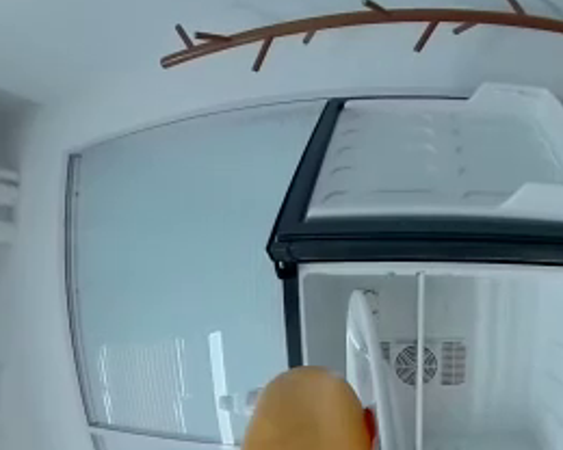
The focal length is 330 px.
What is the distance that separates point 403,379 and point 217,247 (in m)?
0.695

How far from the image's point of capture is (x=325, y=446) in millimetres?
103

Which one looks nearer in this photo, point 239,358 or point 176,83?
point 239,358

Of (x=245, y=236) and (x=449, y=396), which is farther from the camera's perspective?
(x=245, y=236)

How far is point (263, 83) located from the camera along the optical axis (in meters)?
1.044

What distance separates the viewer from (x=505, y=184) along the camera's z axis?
0.357 m

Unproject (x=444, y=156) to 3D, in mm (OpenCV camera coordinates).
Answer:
(214, -106, 431)

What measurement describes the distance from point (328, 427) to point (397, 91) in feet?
3.143

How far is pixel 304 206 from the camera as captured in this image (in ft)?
1.352

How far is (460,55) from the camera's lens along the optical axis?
33.34 inches

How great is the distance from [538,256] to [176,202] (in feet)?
3.384

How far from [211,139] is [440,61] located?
697mm

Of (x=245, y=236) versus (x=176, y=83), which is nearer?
(x=245, y=236)

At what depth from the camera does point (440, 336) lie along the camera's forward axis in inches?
20.17

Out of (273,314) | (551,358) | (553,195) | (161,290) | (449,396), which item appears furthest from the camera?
(161,290)

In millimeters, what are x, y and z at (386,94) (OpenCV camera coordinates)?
(264, -375, 912)

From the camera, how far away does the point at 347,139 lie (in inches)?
20.54

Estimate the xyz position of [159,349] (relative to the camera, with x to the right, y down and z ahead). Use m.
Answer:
(-0.428, 0.383, 1.092)

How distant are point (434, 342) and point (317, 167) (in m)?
0.360

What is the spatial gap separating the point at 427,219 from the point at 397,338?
11.71 inches

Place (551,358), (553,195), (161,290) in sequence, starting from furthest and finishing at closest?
1. (161,290)
2. (551,358)
3. (553,195)

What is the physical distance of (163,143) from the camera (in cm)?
116.7

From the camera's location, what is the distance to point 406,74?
89.4 cm
